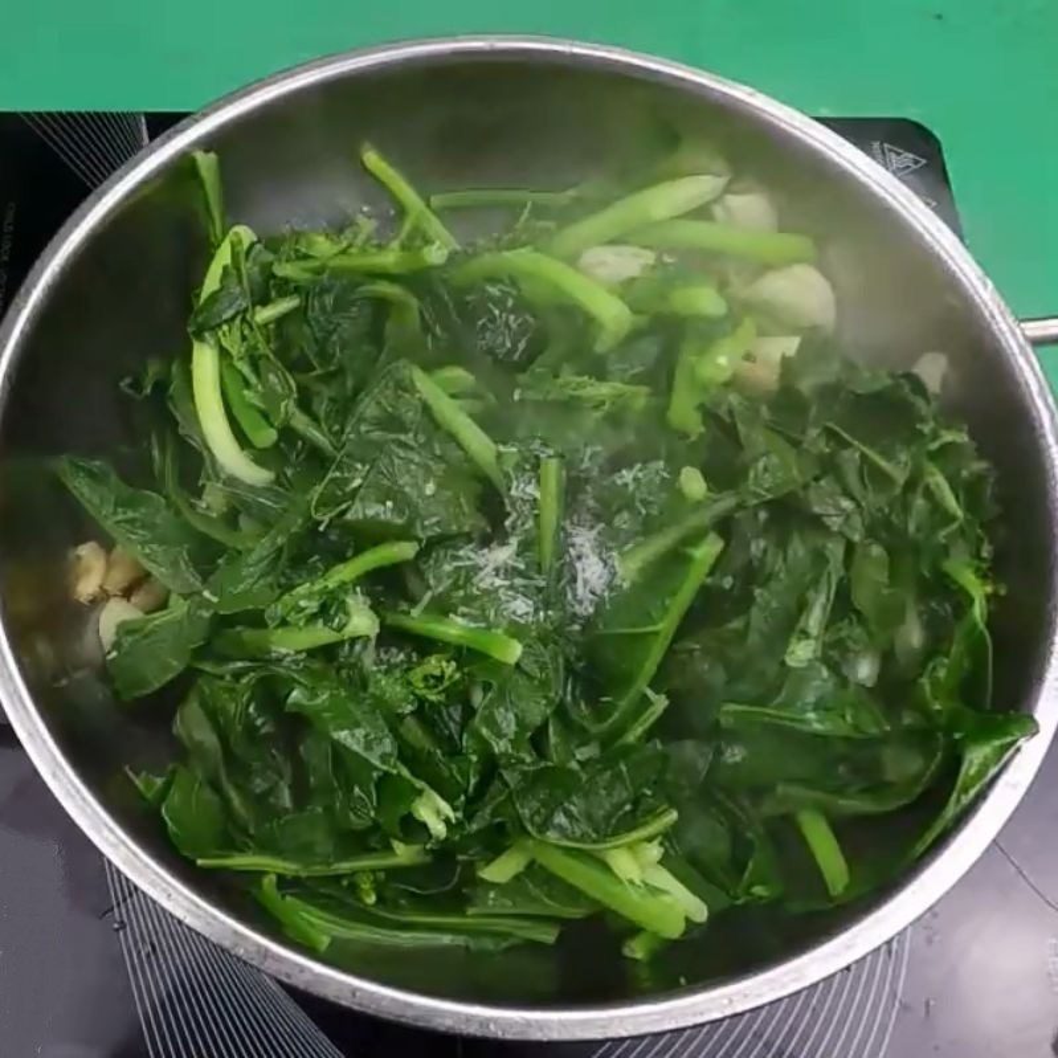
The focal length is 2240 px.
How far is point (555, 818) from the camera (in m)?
0.58
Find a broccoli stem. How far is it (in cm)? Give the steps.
Position in the image: (212, 379)
Endpoints: (225, 236), (225, 472)
Span in the image = 472 - 236 = 236 px
Physical span ≈ 6.5 cm
Depth = focal length × physical span / span in the image = 2240 × 6.5 / 236 = 61.7 cm
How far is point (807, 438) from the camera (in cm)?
62.3
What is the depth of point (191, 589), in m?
0.61
